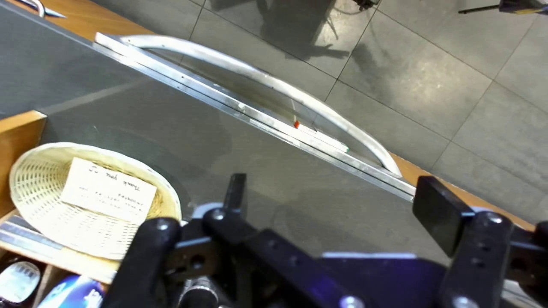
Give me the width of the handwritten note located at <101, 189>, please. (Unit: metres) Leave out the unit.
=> 0.071
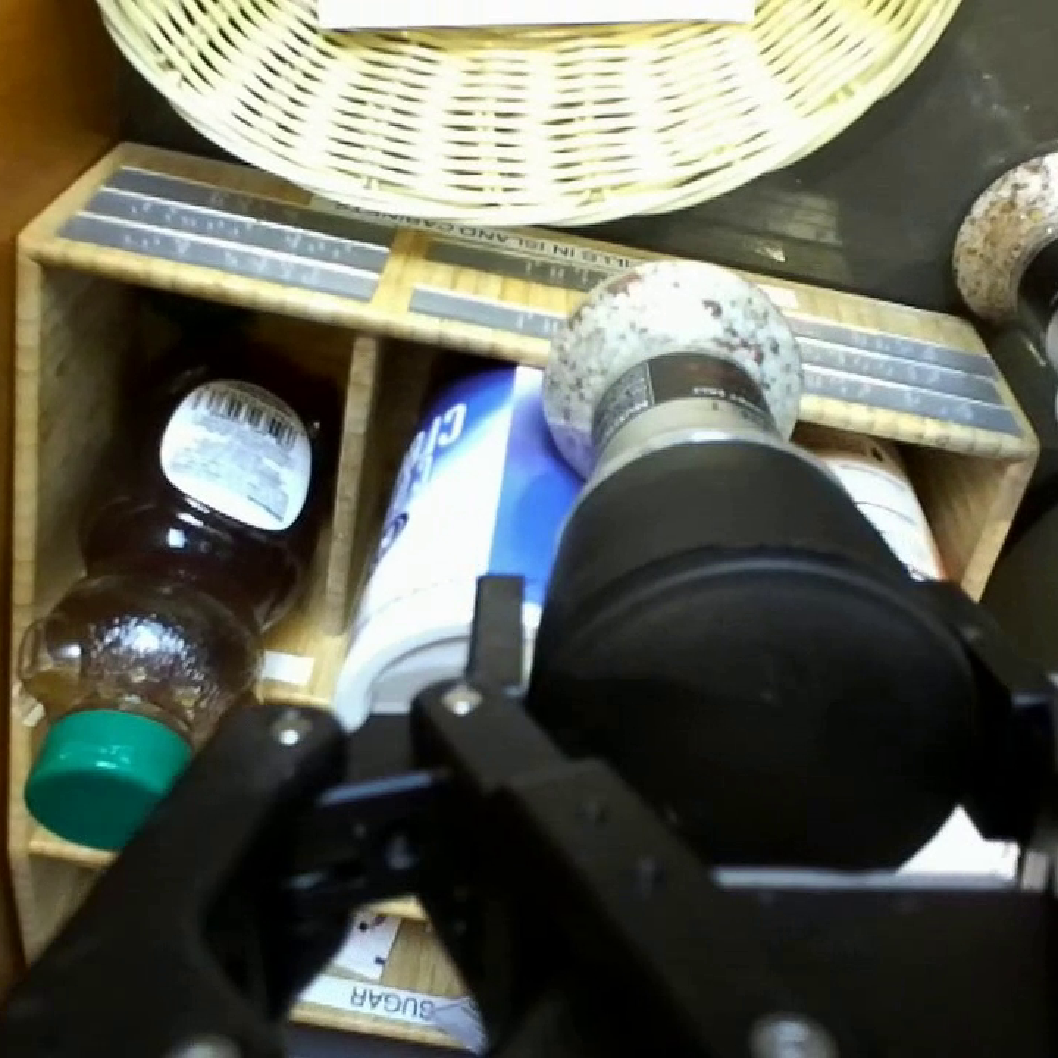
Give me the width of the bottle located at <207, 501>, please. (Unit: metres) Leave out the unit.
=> 0.061
